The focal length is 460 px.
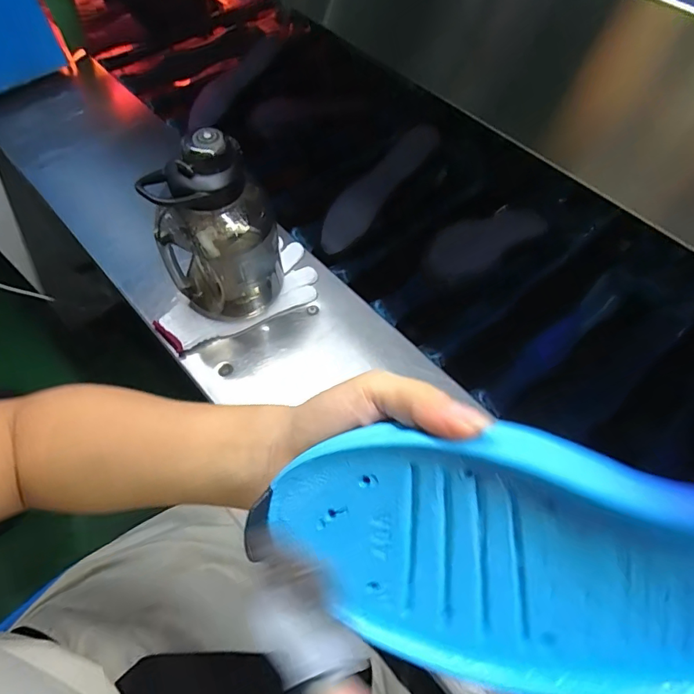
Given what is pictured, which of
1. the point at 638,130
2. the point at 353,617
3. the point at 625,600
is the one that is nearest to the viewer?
the point at 625,600

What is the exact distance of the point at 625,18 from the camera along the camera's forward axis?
49.9 centimetres

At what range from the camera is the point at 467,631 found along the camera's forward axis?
0.625ft

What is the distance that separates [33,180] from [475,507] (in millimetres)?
887

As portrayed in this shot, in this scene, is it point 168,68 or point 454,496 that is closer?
point 454,496

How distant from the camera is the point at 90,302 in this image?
49.08 inches

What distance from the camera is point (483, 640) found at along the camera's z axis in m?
0.188

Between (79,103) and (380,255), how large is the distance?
0.632m

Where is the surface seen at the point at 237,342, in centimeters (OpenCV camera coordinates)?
(-14.3, -0.6, 60.6)

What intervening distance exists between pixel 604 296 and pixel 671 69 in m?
0.285

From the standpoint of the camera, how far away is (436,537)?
0.194 meters

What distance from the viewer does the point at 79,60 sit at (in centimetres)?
93.4

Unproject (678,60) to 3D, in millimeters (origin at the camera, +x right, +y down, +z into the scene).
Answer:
(371, -322, 520)

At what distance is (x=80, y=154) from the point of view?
78.9cm

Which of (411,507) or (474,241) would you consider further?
(474,241)

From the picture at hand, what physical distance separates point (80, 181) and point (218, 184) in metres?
0.445

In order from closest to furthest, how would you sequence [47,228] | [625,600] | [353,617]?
[625,600], [353,617], [47,228]

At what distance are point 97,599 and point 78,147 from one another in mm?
732

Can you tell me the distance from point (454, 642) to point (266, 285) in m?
0.522

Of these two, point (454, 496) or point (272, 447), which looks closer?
point (454, 496)

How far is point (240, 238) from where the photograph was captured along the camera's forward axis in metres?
0.565

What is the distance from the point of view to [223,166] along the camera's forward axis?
0.456 metres

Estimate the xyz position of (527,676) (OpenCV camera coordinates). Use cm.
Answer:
(6.9, 12.7, 17.9)
